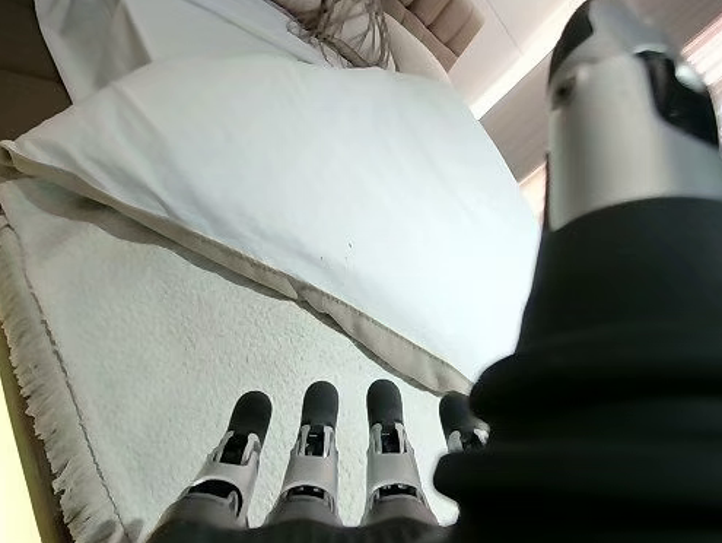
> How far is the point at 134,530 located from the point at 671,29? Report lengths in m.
3.07 m
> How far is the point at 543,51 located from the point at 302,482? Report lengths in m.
2.89 m
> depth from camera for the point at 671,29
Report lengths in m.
2.39 m
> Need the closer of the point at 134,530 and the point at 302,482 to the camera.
the point at 302,482
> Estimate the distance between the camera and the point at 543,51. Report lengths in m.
2.51 m
